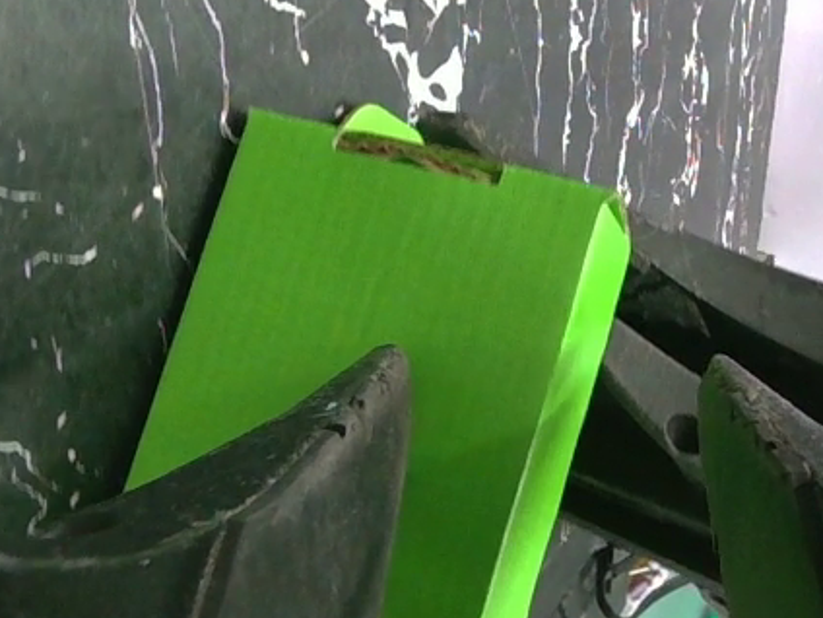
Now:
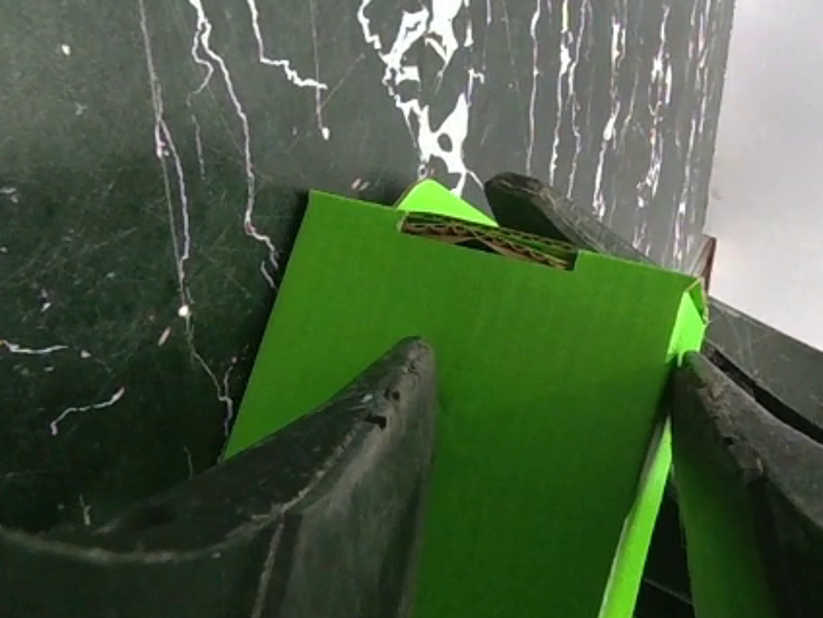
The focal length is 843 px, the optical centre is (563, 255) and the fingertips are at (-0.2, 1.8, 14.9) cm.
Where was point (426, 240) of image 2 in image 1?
[358, 156]
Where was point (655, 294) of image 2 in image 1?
[574, 207]
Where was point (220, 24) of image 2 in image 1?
out of view
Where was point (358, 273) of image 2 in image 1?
[293, 187]
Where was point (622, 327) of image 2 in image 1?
[543, 237]
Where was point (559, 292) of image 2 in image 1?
[485, 205]
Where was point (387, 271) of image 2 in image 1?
[321, 185]
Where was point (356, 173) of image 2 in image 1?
[337, 101]
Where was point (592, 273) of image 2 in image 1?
[517, 188]
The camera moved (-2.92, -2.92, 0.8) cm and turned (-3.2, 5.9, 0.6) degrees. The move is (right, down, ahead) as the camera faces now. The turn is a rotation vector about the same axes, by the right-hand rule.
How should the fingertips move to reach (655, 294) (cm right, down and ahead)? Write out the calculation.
In image 1: (574, 207)
Lens distortion: small
With the camera's turn undone = (574, 207) rotated by (3.2, -5.9, -0.6) degrees = (486, 160)
Disparity in x = 486 − 655 = -169 px
Pixels from centre = 486 − 563 = -77 px
Depth = (focal length × move right − pixels from centre × move ahead) / disparity = (843 × (-2.92) − (-77) × 0.8) / (-169) = (-2461.56 − (-61.6)) / (-169) = -2399.96 / (-169) = 14.2 cm
Right of the camera = (x − centre x) × depth / focal length = (655 − 563) × 14.2 / 843 = 1.5 cm
Down from the camera = (y − centre y) × depth / focal length = (294 − 255) × 14.2 / 843 = 0.7 cm
Offset = (right, down, depth) − fingertips = (1.5, 0.7, 14.2) − (-0.2, 1.8, 14.9) = (1.7, -1.1, -0.7) cm
Would the fingertips close on that exact spot? maybe
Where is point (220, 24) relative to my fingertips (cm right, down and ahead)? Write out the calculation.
In image 1: out of view, so can't triangulate
Depth by eye ≈ 13.6 cm
Right of the camera = (x − centre x) × depth / focal length = (220 − 563) × 13.6 / 843 = -5.5 cm
Down from the camera = (y − centre y) × depth / focal length = (24 − 255) × 13.6 / 843 = -3.7 cm
Offset = (right, down, depth) − fingertips = (-5.5, -3.7, 13.6) − (-0.2, 1.8, 14.9) = (-5.3, -5.5, -1.3) cm
Would the fingertips close on that exact spot? no
